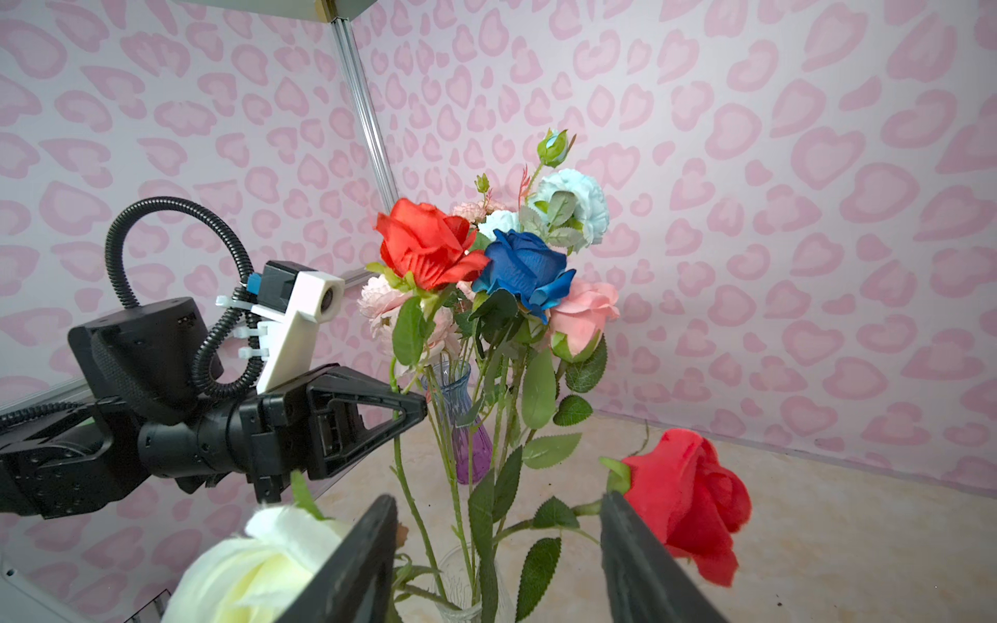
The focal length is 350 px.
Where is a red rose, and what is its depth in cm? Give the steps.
Location: (427, 239)
Opposite edges: (376, 225), (482, 269)
Span in the image = sqrt((482 - 376)^2 + (269 - 225)^2) = 115 px
Physical span: about 6.8 cm
Distance from the camera = focal length * physical span / span in the image = 350 * 6.8 / 115 = 20.7 cm
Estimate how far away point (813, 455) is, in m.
0.604
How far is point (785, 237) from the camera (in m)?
0.533
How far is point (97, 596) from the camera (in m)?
0.582
